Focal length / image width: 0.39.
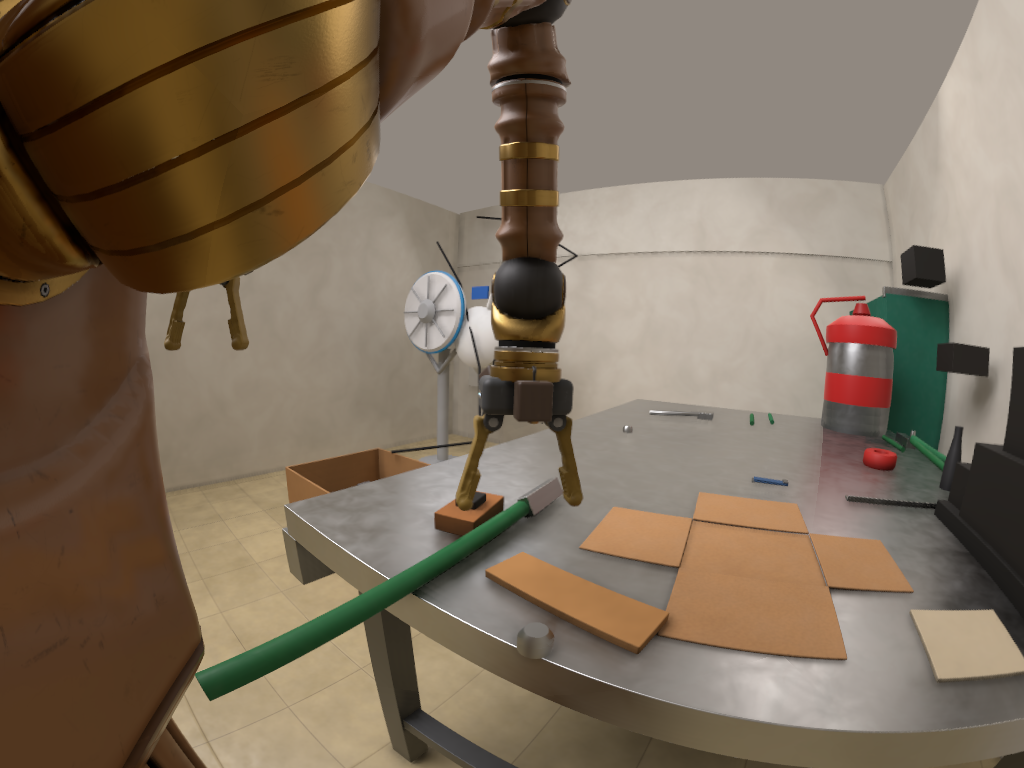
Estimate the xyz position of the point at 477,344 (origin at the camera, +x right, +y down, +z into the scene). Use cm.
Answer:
(-25.8, -29.6, 296.2)

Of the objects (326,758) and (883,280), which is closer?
(326,758)

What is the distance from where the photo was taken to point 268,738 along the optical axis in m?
0.638

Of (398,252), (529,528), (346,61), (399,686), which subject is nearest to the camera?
(346,61)

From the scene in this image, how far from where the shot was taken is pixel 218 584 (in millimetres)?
1281

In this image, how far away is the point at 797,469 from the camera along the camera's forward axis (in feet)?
2.898

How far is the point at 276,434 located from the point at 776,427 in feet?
11.024

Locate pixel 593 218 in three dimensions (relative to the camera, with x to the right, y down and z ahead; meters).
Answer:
(0.767, -1.557, 3.472)

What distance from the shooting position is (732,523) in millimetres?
588

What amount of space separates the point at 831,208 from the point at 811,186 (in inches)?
9.72

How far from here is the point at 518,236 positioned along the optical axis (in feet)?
1.105

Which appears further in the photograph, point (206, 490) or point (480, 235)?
point (480, 235)

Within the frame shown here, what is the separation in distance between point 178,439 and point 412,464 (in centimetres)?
180.7

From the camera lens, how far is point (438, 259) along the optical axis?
164.67 inches

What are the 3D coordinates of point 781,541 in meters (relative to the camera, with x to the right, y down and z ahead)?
(0.438, 0.256, 0.508)

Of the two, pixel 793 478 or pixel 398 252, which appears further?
pixel 398 252

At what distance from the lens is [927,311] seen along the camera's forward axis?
1.292 metres

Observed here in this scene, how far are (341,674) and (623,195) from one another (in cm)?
388.1

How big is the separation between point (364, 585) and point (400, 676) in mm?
397

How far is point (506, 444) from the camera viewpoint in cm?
115.6

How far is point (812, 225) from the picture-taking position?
2378mm

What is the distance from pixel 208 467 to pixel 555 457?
8.984 ft

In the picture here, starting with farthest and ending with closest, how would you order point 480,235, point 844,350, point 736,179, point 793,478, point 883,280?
point 480,235 → point 736,179 → point 883,280 → point 844,350 → point 793,478
